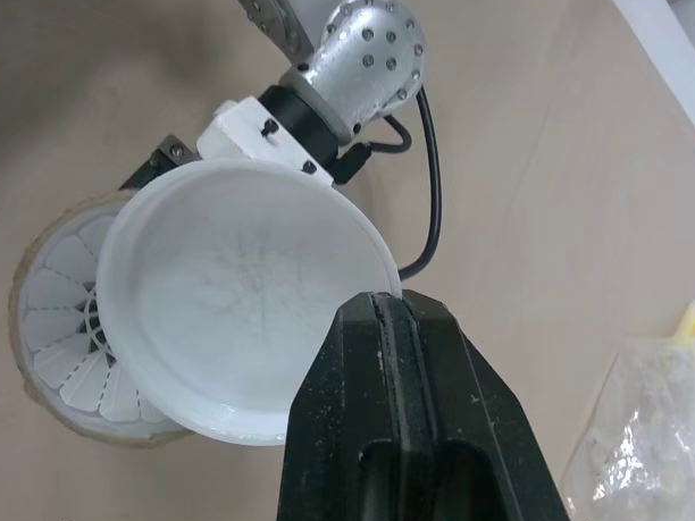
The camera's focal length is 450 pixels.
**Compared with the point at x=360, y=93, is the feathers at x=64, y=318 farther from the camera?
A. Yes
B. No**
B

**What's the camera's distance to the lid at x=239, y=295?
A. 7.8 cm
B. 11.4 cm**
B

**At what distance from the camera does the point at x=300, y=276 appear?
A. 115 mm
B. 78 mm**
A

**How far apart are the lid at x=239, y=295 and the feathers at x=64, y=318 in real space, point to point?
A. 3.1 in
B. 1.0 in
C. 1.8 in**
C

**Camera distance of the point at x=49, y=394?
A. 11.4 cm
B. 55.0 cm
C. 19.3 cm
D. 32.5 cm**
A

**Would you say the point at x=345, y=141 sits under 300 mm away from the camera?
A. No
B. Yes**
B

